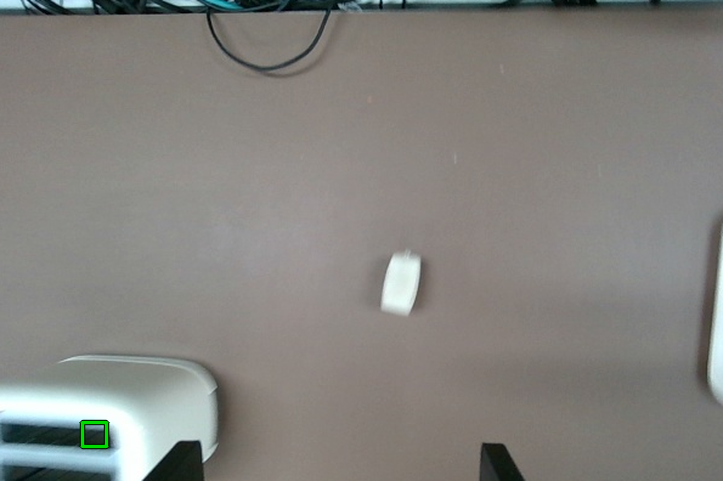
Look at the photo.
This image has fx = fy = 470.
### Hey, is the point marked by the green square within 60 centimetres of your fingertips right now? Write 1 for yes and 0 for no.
1

